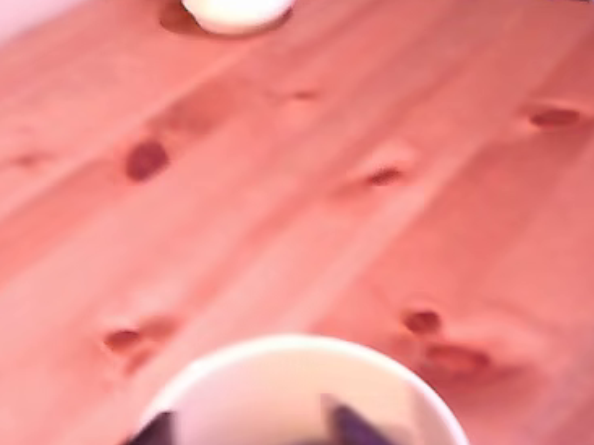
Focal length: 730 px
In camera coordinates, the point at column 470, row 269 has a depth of 13.4 in.
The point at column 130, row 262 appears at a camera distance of 13.9 in.
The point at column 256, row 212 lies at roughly 15.0 in from the camera.
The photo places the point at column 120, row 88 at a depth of 19.6 in.
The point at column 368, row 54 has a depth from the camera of 20.1 in.
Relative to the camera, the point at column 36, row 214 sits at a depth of 15.3 in.
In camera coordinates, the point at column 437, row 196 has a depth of 15.1 in.
